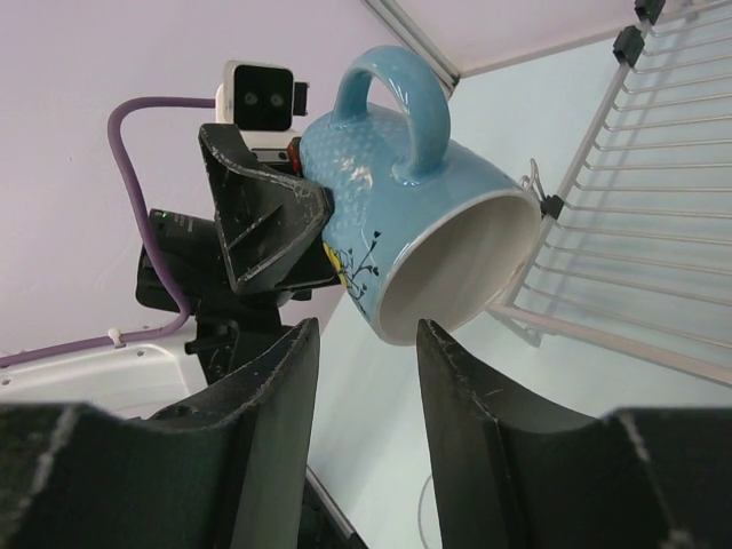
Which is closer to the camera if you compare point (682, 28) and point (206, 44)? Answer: point (682, 28)
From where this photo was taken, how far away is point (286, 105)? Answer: roughly 30.9 cm
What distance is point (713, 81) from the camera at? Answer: roughly 44.3 cm
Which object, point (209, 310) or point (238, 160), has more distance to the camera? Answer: point (209, 310)
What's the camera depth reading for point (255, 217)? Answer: roughly 24.4 cm
